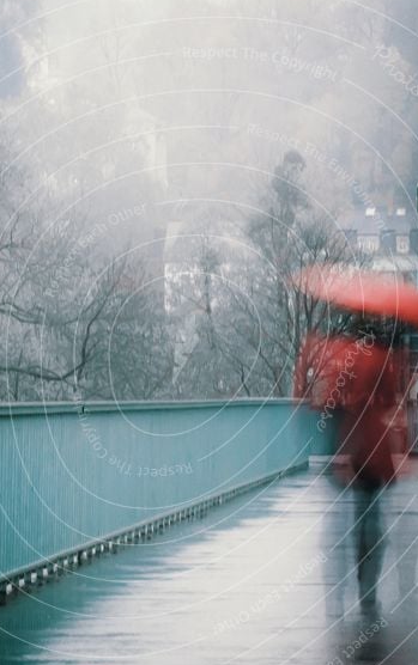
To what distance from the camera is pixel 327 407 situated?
4488cm

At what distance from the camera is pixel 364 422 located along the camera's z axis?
13.9 m

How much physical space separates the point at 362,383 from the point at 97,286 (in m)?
40.4

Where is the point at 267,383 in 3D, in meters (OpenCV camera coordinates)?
(2.44, 2.12, 75.82)

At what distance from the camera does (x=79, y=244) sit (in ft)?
184

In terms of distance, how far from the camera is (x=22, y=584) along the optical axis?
49.0ft

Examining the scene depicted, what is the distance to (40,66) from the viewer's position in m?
65.6

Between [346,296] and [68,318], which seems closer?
[68,318]

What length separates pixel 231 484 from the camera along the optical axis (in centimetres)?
2735

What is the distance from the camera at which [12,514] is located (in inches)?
582

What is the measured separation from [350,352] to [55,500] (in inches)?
130

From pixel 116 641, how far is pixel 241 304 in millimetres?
62704

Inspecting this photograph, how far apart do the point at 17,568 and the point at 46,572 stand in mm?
1183

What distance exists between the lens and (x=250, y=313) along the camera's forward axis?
240 ft

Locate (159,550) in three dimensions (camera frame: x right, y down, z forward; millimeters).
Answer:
(-492, 2191, 18208)

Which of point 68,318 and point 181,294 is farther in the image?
point 181,294

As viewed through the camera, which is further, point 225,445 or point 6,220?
point 6,220

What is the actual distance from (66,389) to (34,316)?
506 centimetres

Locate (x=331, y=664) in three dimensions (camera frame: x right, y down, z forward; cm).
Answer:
(70, 192, 1046)

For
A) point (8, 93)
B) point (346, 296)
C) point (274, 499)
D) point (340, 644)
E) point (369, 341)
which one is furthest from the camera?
point (346, 296)

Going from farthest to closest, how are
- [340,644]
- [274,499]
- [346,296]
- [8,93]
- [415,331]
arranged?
1. [346,296]
2. [8,93]
3. [415,331]
4. [274,499]
5. [340,644]

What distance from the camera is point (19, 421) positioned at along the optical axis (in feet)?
49.2

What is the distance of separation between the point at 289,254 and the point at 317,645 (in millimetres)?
65322
